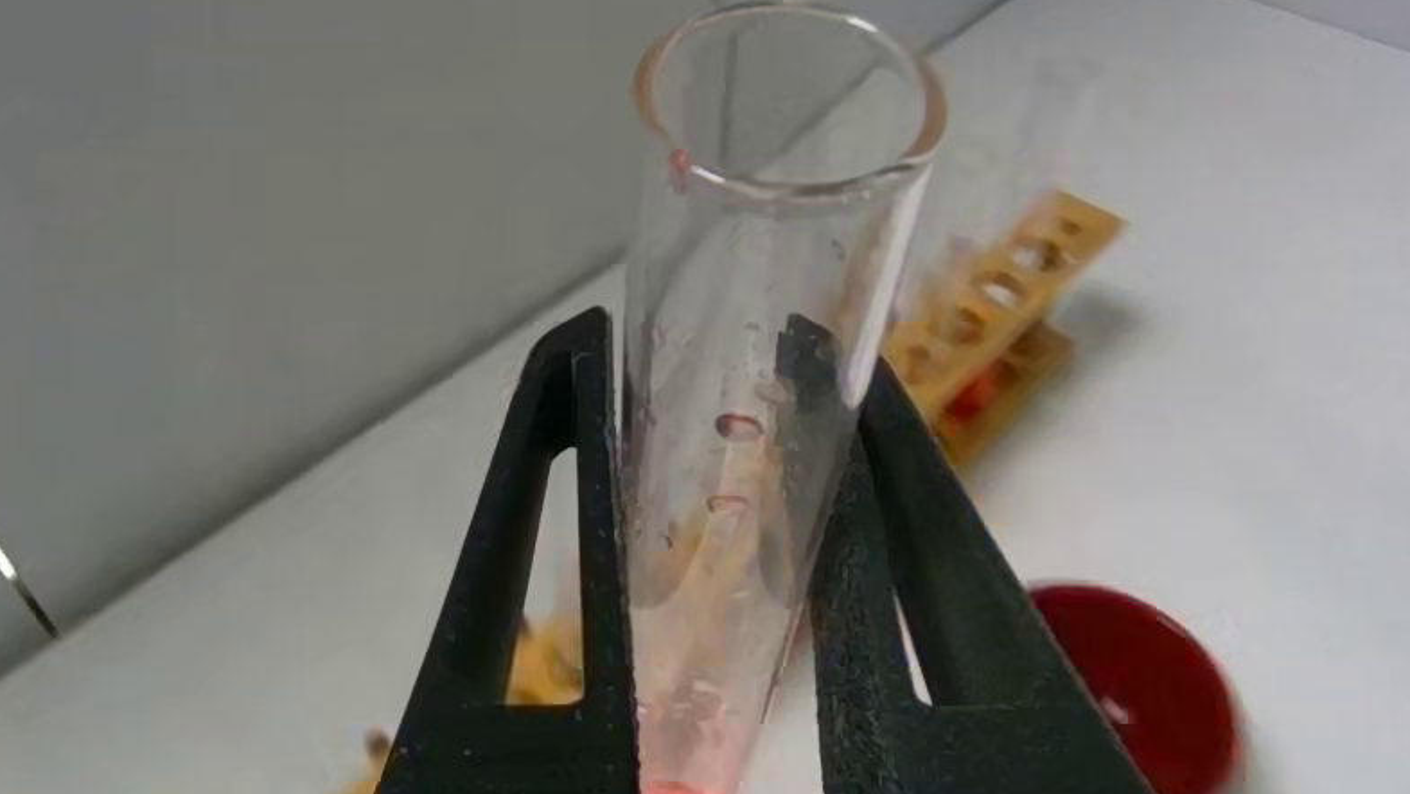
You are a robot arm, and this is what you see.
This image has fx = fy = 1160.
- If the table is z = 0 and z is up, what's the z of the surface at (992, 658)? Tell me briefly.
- It's 33.7 cm up.
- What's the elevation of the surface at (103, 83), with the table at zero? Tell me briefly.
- Its height is 21.3 cm.
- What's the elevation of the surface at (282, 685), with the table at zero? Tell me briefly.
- Its height is 0.0 cm.
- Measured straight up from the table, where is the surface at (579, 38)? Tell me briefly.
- Its height is 13.9 cm.
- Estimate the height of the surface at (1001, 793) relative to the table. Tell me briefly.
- Its height is 34.1 cm.
